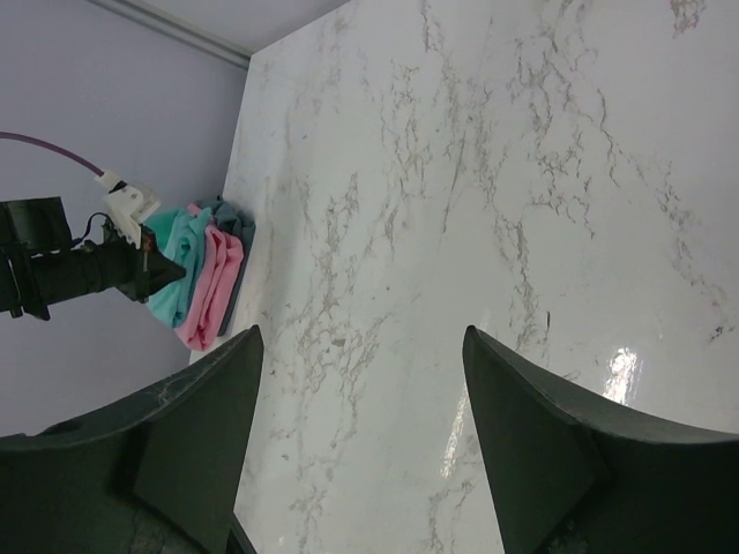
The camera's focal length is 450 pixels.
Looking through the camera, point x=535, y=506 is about 9 centimetres away.
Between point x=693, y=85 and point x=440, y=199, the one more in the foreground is point x=693, y=85.
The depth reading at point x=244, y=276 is 71 centimetres.
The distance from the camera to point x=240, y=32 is 76 centimetres.
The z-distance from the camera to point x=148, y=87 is 79 centimetres.
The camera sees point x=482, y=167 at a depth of 36 centimetres.
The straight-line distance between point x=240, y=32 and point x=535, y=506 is 85 centimetres.
